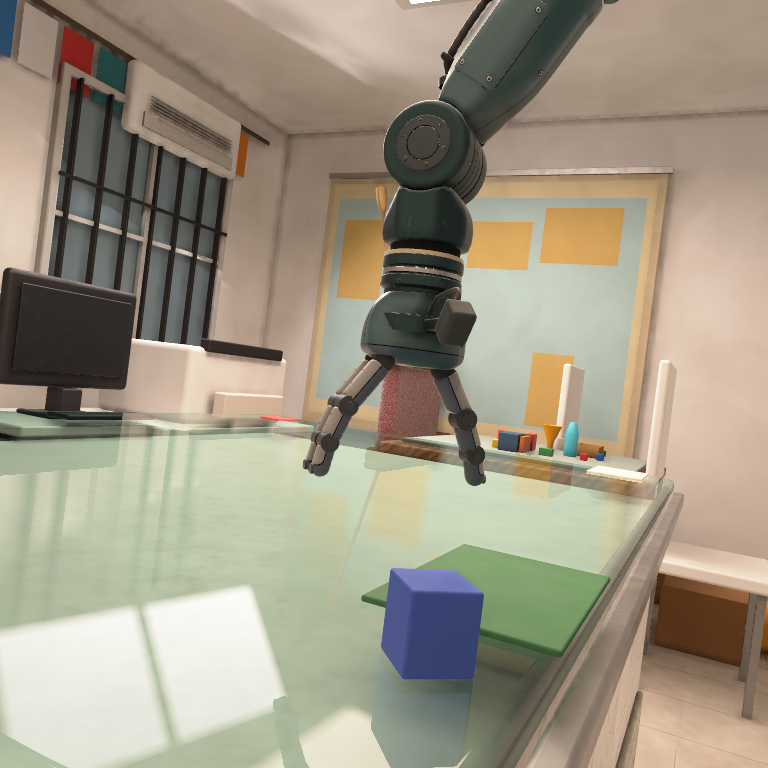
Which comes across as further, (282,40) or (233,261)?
(233,261)

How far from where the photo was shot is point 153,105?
12.573ft

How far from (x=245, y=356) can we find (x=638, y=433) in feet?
7.465

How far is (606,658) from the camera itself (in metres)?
0.514

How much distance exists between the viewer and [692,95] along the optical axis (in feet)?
12.197

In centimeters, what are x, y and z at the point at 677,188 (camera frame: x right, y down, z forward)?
(168.7, -112.4, 395.9)

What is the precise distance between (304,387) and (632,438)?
7.448 ft

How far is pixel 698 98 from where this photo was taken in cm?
374.4

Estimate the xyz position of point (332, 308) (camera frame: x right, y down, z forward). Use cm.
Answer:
(-36.2, -53.1, 484.6)

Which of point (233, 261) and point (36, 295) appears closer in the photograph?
point (36, 295)

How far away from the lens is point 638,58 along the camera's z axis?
3.397 meters

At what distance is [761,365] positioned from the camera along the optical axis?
373.5 cm

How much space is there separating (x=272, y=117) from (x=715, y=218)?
9.745 ft

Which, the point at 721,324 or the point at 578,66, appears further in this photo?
the point at 721,324

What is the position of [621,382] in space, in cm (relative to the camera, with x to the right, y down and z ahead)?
(137.5, -0.9, 398.7)

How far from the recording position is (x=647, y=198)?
397.1 cm

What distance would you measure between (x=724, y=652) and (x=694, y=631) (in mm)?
130

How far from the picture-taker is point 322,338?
4871 mm

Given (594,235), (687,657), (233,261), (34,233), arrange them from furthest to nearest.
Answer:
(233,261), (594,235), (34,233), (687,657)

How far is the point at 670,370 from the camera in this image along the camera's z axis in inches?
96.47

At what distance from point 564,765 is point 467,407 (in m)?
0.244

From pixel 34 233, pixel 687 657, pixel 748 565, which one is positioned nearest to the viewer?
pixel 748 565

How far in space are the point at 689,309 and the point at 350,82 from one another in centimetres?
237.5
